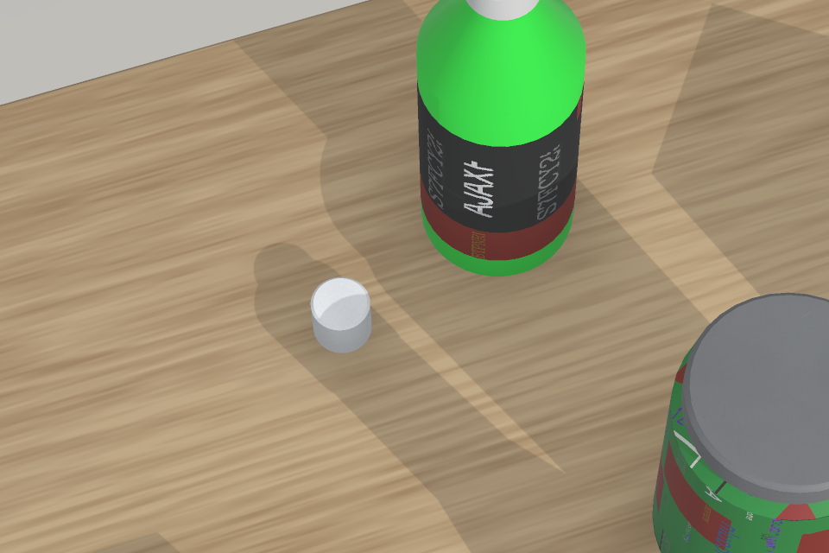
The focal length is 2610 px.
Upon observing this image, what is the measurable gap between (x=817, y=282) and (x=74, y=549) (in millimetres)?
334

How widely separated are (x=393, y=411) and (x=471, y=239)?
0.260 ft

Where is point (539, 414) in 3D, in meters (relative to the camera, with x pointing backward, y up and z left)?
(-1.094, -0.058, -0.052)

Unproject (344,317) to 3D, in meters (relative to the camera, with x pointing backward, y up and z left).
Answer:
(-1.088, -0.017, 0.029)

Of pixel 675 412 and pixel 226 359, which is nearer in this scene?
pixel 675 412

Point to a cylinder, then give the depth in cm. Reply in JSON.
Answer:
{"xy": [341, 314], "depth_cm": 108.9}

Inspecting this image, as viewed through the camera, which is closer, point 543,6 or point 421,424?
point 543,6

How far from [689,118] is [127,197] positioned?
25.1 cm

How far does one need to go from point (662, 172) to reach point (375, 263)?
0.438ft

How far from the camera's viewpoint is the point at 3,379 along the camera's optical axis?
3.626 feet

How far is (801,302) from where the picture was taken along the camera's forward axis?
3.174 feet

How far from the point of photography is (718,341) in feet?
3.153

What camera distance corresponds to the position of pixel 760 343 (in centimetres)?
96.0

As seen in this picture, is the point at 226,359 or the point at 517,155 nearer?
the point at 517,155

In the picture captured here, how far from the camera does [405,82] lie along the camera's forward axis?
3.832 ft

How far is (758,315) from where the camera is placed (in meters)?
0.965

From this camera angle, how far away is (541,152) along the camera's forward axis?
1035 mm

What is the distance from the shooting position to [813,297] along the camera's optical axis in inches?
38.15
